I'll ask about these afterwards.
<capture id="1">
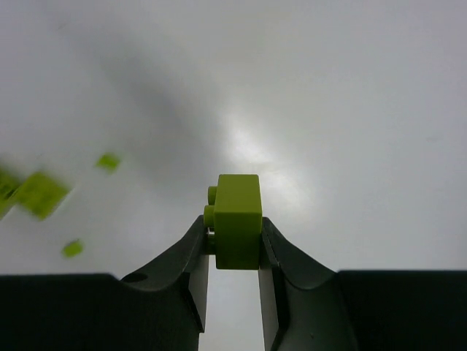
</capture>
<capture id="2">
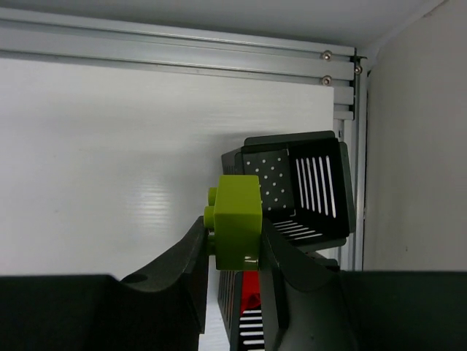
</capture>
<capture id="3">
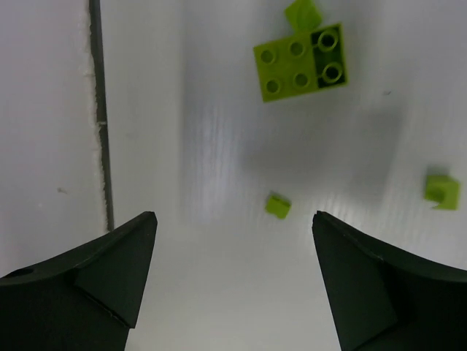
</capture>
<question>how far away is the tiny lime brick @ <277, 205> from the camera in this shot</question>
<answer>194 millimetres</answer>
